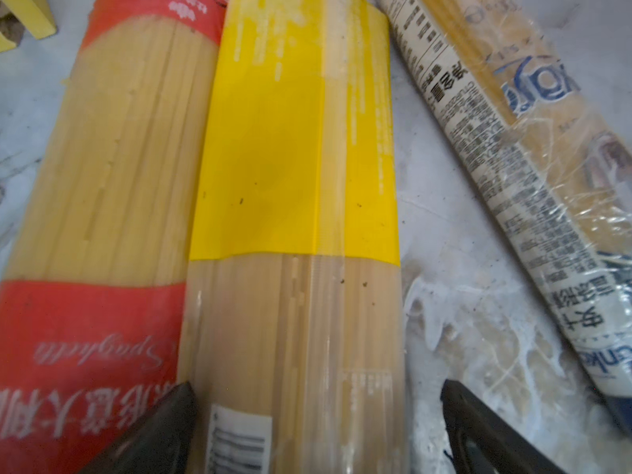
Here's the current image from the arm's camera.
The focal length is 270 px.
In this photo, does the spot at pixel (68, 301) lie less than 8.1 inches from the point the shot was taken from? Write 1 for yes and 0 for no. -> 1
Which of the two, the spot at pixel (153, 456) or the red bag located at (100, 205), is further from the camera? -> It's the red bag located at (100, 205).
Along the viewing direction, how far away is the yellow-banded bag located at (292, 164) in inches? -> Its depth is about 4.1 inches.
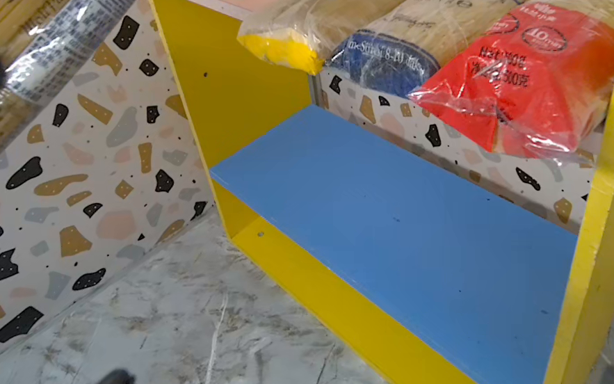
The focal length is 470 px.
In this photo, does the spot at pixel (373, 201) lie less than 14 inches from the point the shot was taken from? Write 1 for yes and 0 for no. -> 0
Which of the two, the bag located at (35, 1) or the spot at pixel (555, 311), is further from the camera? -> It's the spot at pixel (555, 311).
Along the viewing direction, how far away is the spot at pixel (246, 90) in inches? -> Its depth is about 26.6 inches.
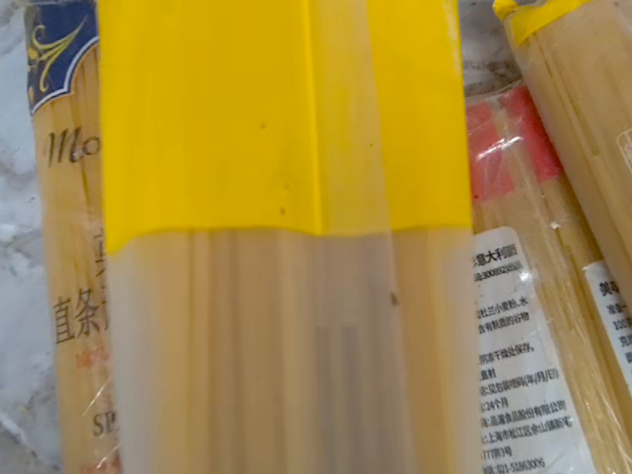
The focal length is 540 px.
In this photo, does the yellow-banded bag located at (285, 85) lie less than 1 inch from the point the shot was taken from? Write 1 for yes and 0 for no. -> 0
Along the viewing direction, how far away is the spot at pixel (577, 131) in inches? -> Its depth is about 6.5 inches.
